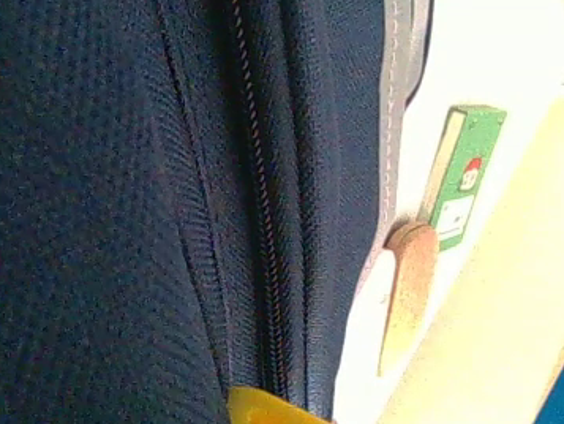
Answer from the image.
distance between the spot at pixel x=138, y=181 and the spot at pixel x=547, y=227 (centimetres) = 80.4
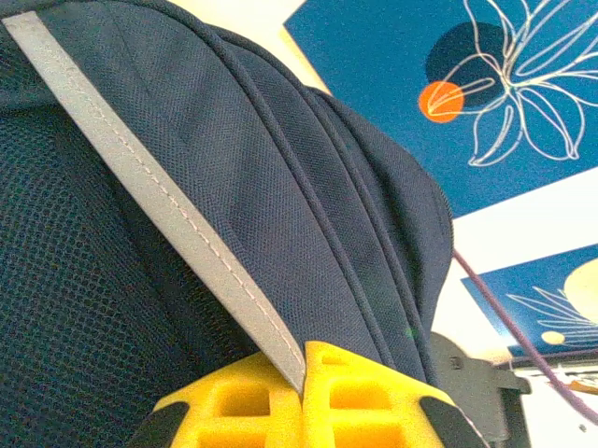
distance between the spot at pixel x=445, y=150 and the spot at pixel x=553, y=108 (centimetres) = 14.5
